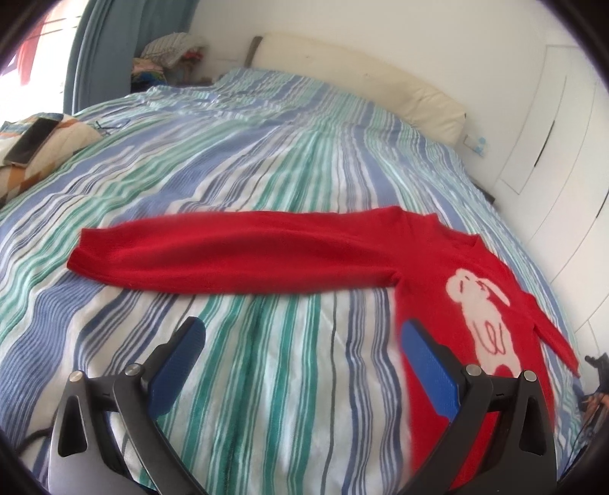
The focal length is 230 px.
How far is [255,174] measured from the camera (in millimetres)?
333

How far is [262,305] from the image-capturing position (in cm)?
18.4

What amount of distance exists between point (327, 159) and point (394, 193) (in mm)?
164

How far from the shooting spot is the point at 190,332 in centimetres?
9.0

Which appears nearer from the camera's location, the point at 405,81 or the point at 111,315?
the point at 111,315

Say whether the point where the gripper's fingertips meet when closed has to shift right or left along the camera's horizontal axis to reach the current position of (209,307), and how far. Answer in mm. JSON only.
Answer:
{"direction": "left", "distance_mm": 70}

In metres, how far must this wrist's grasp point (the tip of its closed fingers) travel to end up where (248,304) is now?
0.066

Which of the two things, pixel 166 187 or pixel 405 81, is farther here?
pixel 405 81

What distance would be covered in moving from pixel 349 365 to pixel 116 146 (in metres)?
0.498

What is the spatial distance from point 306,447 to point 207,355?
0.088m

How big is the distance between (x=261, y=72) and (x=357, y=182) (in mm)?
1424

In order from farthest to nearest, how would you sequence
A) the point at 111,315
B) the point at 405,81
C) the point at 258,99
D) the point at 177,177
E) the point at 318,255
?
1. the point at 405,81
2. the point at 258,99
3. the point at 177,177
4. the point at 318,255
5. the point at 111,315

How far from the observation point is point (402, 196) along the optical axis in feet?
1.473

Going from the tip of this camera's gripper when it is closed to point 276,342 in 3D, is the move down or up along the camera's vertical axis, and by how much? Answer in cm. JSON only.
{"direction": "down", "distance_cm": 3.1}

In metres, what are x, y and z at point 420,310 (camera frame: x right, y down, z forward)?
(0.128, 0.062, 0.225)

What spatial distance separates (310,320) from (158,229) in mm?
163

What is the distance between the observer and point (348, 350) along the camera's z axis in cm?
17.1

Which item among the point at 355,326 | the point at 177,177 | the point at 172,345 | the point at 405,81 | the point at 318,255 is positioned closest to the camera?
the point at 172,345

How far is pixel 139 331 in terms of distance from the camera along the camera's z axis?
12.9 cm

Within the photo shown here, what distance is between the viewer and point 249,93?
1.100 m

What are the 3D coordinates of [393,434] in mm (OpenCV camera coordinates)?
(67, 130, 121)

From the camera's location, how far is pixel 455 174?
3.458ft

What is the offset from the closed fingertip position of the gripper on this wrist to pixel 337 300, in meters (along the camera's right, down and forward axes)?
(0.033, 0.008, 0.078)

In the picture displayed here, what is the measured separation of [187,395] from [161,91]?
112.6cm

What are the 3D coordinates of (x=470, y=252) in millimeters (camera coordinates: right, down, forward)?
(326, 0, 367)

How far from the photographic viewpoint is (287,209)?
0.289 m

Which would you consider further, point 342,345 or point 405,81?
point 405,81
